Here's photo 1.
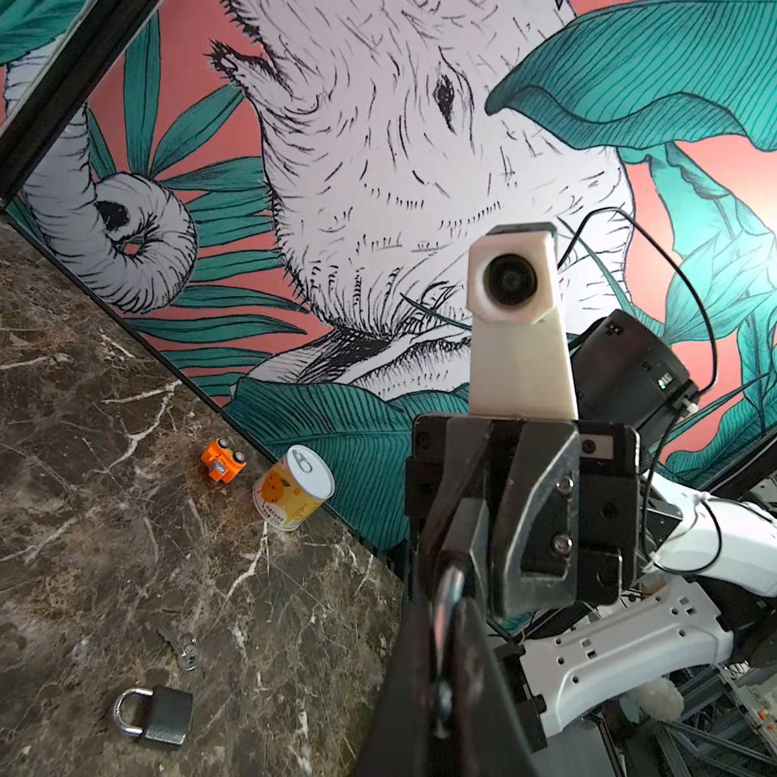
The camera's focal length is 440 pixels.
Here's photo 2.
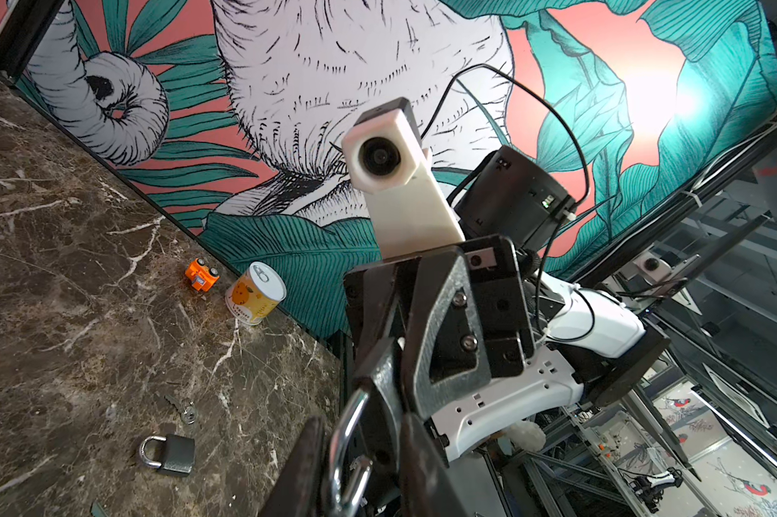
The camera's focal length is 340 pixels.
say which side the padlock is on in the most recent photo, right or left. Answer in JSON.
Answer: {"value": "left"}
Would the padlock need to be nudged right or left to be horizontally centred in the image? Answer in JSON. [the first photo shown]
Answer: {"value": "right"}
